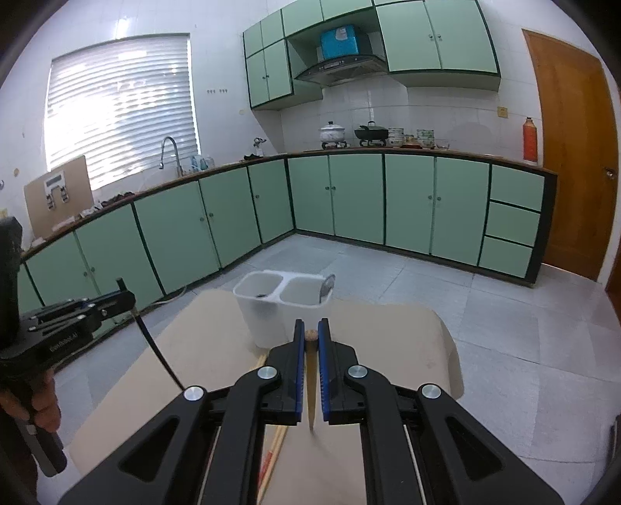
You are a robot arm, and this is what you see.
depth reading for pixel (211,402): 0.06 m
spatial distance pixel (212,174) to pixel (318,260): 1.01 m
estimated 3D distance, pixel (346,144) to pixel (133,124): 1.91 m
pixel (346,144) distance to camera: 1.95 m
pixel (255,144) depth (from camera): 2.20 m
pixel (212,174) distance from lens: 1.51 m
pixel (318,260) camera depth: 1.81 m
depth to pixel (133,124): 1.31 m
